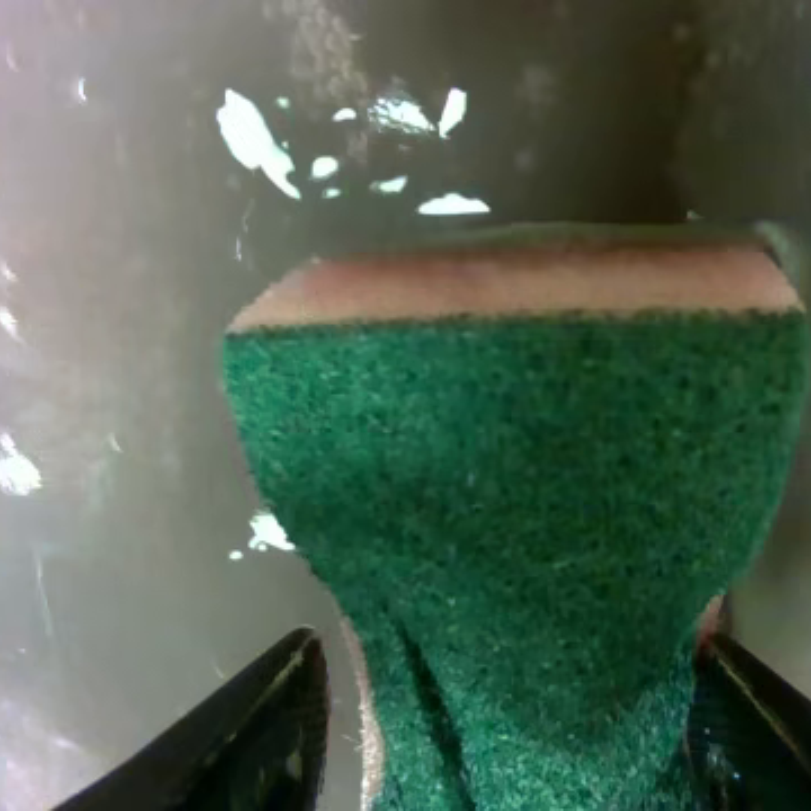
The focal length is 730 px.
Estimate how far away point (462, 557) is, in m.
0.074
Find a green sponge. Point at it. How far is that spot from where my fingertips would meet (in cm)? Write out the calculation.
Where the fingertips would meet: pixel (503, 671), depth ≈ 9.5 cm
Green sponge: pixel (512, 453), depth ≈ 7.0 cm
Forward = object depth - fingertip depth = 7.0 - 9.5 = -2.5 cm
Right of the fingertips ≈ 0.1 cm
Down from the fingertips ≈ -3.0 cm
Distance = sqrt(forward^2 + right^2 + down^2) = sqrt((-2.5)^2 + 0.1^2 + (-3.0)^2) = 3.9 cm
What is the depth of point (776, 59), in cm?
7.6
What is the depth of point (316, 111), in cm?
8.2
